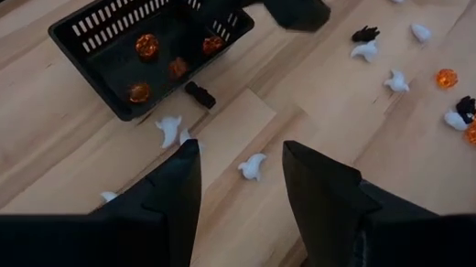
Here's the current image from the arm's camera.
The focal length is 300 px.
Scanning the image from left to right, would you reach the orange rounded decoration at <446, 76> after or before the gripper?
after

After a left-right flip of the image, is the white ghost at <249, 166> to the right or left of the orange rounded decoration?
right

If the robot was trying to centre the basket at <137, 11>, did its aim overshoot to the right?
yes

